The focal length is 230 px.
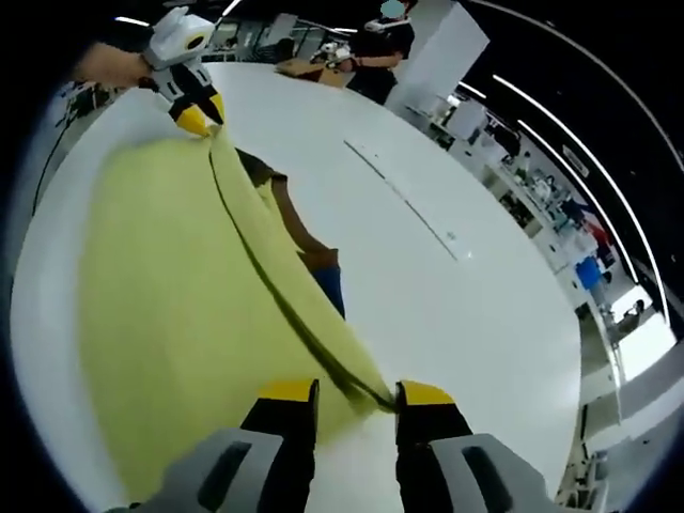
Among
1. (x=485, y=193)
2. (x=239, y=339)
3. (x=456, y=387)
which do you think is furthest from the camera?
(x=485, y=193)

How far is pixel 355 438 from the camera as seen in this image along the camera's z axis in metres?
0.11

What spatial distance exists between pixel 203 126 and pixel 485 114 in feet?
8.15

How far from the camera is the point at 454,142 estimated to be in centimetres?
174.2

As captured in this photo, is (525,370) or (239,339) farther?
(525,370)

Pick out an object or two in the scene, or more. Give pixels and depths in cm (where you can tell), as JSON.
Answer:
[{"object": "strip", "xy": [412, 203], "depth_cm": 31.7}, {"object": "person", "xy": [376, 45]}, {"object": "garment", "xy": [160, 299], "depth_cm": 10.8}]

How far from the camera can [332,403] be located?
0.392 feet

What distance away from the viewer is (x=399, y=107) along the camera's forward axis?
6.642ft

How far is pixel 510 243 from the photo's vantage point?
1.482 feet

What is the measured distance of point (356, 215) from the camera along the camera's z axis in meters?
0.24

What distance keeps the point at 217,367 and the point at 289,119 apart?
435 millimetres

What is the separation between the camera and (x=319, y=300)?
5.78 inches

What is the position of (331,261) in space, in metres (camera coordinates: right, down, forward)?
(-0.015, -0.011, 0.171)

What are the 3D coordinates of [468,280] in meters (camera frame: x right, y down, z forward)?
(0.149, 0.007, 0.264)

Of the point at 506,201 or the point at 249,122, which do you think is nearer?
the point at 249,122

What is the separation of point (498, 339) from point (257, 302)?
0.857 feet

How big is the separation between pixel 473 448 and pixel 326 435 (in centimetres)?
9.0

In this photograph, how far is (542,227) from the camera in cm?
143.7
